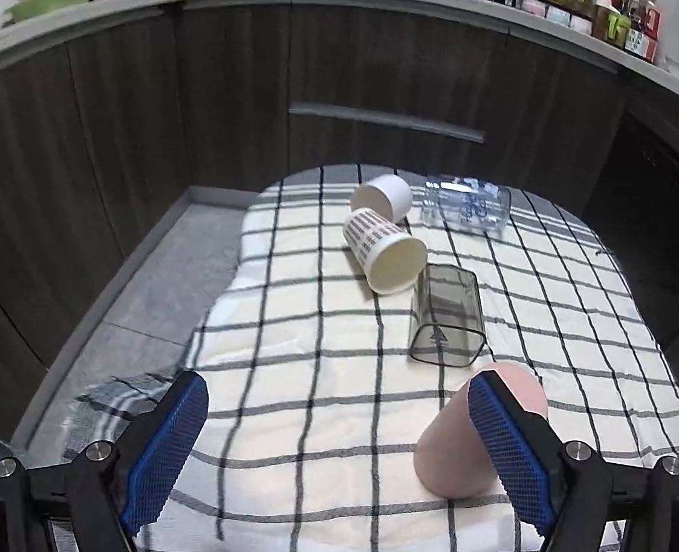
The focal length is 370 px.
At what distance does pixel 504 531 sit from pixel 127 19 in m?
1.212

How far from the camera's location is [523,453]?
7.3 centimetres

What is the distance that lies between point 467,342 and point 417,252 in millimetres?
112

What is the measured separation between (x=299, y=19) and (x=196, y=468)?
1.062m

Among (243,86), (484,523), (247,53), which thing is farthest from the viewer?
(243,86)

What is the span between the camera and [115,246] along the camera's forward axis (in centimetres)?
93.7

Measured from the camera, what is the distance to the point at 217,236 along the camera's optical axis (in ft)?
4.135

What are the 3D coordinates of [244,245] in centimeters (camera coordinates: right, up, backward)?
(-12.1, 3.9, -46.4)

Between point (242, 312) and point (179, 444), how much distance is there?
0.303 metres

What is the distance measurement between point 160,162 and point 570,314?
1183mm

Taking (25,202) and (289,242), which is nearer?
(289,242)

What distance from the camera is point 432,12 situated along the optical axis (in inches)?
30.99

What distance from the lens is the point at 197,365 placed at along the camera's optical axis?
0.329 metres

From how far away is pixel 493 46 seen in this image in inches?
32.11

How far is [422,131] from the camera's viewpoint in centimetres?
103.8

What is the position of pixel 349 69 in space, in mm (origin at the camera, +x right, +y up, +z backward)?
(28, 591, -945)

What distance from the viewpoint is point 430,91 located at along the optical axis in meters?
0.949

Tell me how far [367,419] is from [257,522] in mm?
129

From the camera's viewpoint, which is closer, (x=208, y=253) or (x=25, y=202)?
(x=25, y=202)

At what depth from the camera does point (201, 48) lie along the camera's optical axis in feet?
3.085

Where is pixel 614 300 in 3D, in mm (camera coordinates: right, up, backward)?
(407, -36, -440)

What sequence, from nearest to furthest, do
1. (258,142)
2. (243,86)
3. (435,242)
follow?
(435,242) → (243,86) → (258,142)
